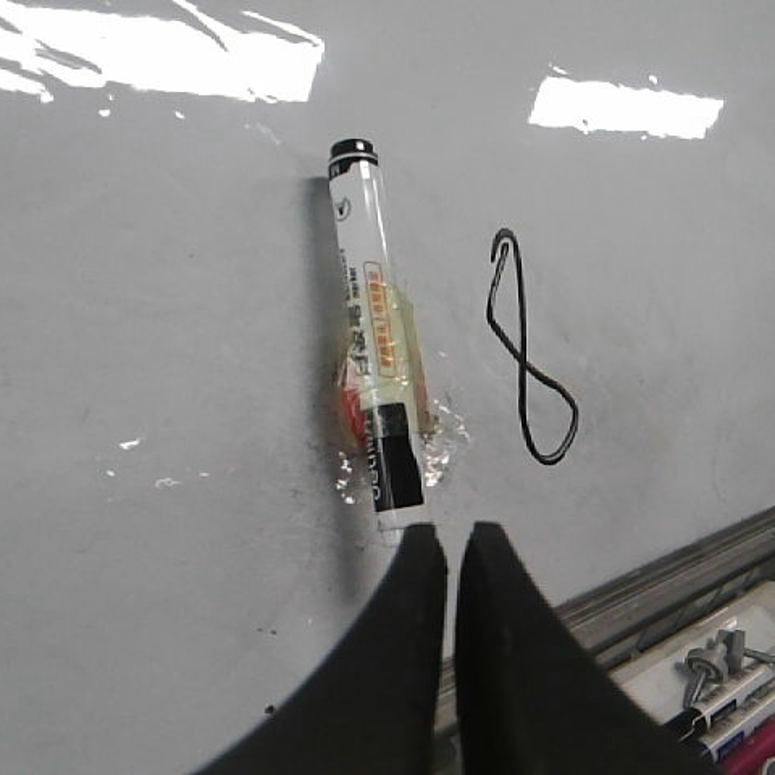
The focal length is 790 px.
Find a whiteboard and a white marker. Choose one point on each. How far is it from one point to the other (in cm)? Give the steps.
Whiteboard: at (157, 557), depth ~ 19.6 cm
White marker: at (383, 347), depth ~ 22.2 cm
Difference in the image plane ~ 7.4 cm
Depth difference = 22.2 - 19.6 = 2.6 cm
Total distance = sqrt(difference in the image plane**2 + depth difference**2) = sqrt(7.4**2 + 2.6**2) = 7.8 cm
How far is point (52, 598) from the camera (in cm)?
18.1
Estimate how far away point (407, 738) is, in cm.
6.5
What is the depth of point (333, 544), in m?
0.227
